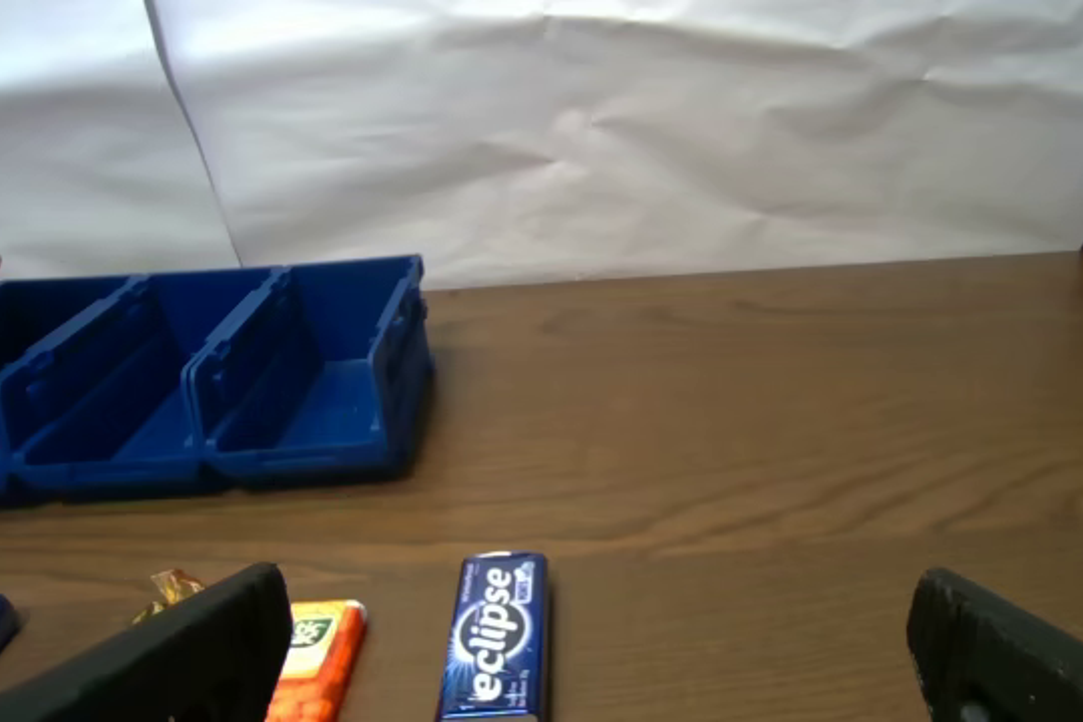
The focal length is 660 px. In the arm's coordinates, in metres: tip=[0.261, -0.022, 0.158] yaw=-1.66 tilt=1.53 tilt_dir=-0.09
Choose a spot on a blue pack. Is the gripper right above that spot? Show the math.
Blue pack: pixel (498, 644)
Going straight down, the gripper lands: below the picture
Error right in the picture ~ -0.051 m
Error up in the picture ~ 0.094 m
Picture right, in the arm's axes = (cos(yaw), sin(yaw)) = (cos(-1.66), sin(-1.66)) = (-0.089, -0.996)
Picture up, in the arm's axes = (-sin(yaw), cos(yaw)) = (0.996, -0.089)
Move = error right * picture right + error up * picture up = -0.051 * (-0.089, -0.996) + 0.094 * (0.996, -0.089) = (0.098, 0.042) m
Goal = tip + move = (0.261, -0.022) + (0.098, 0.042) = (0.359, 0.020) m
Length of the move = sqrt(0.098**2 + 0.042**2) = 0.107 m
Lined up (within 0.02 m)? 0.107 >= 0.02, so no
